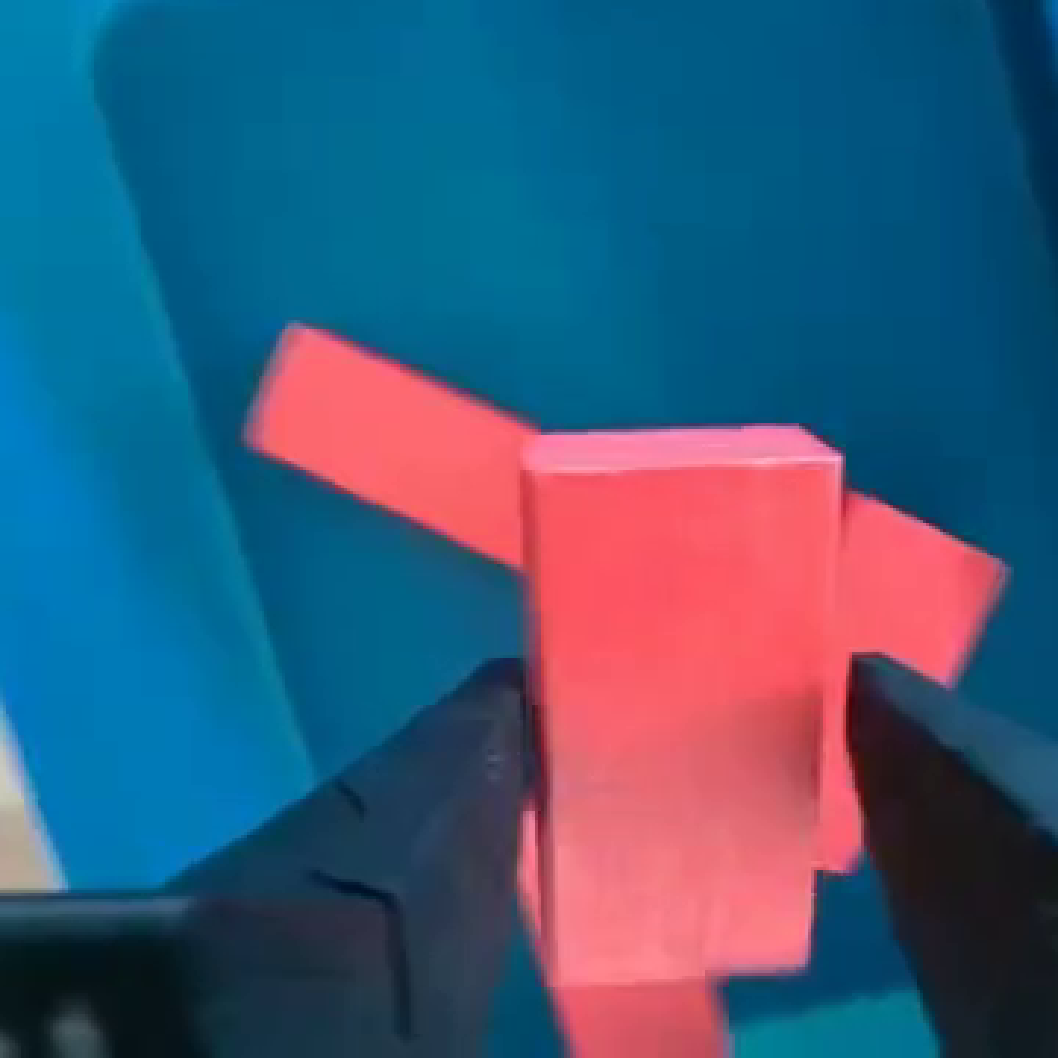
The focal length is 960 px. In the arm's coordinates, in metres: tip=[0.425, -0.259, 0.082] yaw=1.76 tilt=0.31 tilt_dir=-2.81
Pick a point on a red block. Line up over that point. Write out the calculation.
Red block: at (677, 692)
Going straight down, the gripper lands at: (695, 694)
Gap right in the image ≈ -0.003 m
Gap up in the image ≈ 0.003 m
Image right, in the arm's axes = (cos(yaw), sin(yaw)) = (cos(1.76), sin(1.76)) = (-0.188, 0.982)
Image up, in the arm's axes = (-sin(yaw), cos(yaw)) = (-0.982, -0.188)
Move = gap right · image right + gap up · image up = -0.003 · (-0.188, 0.982) + 0.003 · (-0.982, -0.188) = (-0.002, -0.004) m
Target = tip + move = (0.425, -0.259) + (-0.002, -0.004) = (0.423, -0.263) m
Distance to move = √((-0.002)² + (-0.004)²) = 0.004 m
Lined up before the move (within 0.02 m)? 0.004 < 0.02, so yes
